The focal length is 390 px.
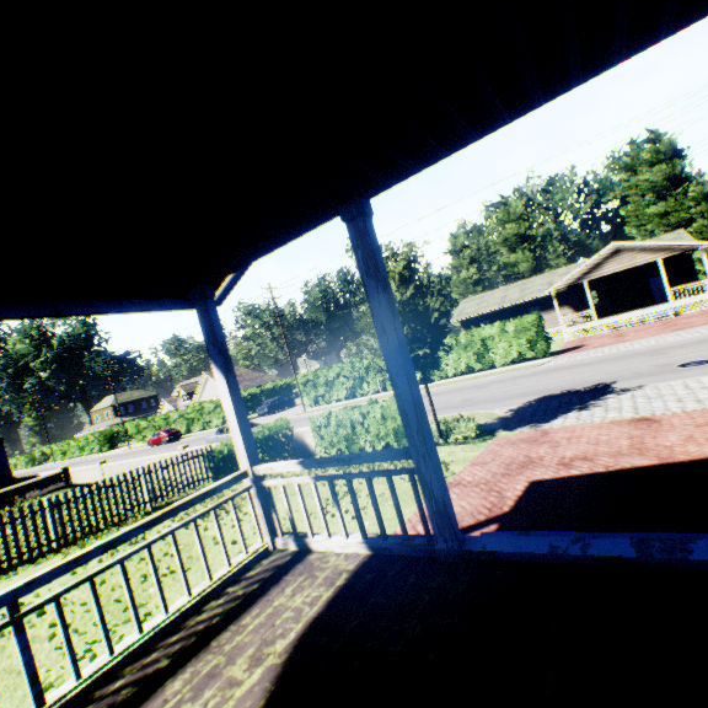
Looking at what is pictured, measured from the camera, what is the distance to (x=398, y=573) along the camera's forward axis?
12.1ft

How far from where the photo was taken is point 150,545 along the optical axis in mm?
3927

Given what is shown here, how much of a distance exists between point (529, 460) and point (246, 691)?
24.9 feet

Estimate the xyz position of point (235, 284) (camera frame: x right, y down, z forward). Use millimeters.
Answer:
(-1693, -990, 5646)

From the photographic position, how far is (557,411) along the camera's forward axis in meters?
12.8

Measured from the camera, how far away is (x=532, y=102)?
2838 mm

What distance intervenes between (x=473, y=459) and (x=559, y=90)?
870cm

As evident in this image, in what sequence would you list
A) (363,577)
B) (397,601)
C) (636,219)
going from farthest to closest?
(636,219), (363,577), (397,601)

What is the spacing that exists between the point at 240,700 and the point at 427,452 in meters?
2.28

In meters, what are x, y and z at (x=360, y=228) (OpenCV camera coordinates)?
(0.06, -1.18, 3.69)

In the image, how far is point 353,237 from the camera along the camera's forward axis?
147 inches

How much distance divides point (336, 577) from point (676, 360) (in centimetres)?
1721

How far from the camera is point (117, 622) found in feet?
18.4

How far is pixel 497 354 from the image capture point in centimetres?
2761

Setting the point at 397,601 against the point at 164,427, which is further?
the point at 164,427

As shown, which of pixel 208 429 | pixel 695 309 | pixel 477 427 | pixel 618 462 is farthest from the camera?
pixel 208 429

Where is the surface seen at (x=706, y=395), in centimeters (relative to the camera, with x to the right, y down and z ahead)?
(939, 110, 1037)

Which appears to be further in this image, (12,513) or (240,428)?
(12,513)

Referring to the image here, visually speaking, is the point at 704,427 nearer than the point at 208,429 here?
Yes

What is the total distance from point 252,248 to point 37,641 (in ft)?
20.0

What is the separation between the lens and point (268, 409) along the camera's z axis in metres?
43.1

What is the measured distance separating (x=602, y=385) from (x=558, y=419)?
4.14 metres

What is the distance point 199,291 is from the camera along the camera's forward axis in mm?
5019
